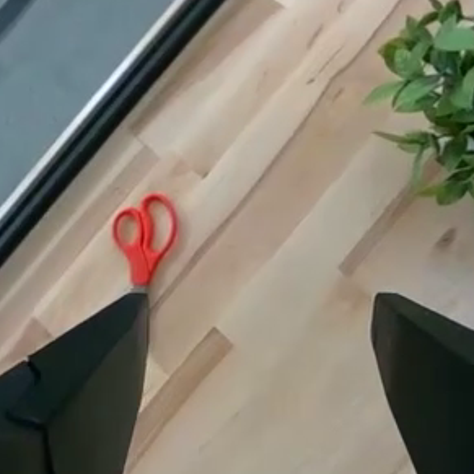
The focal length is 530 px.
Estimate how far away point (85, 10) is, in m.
1.58
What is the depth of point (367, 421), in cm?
37.5
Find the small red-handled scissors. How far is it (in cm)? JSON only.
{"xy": [144, 256], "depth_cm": 43.9}
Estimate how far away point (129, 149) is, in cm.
47.1
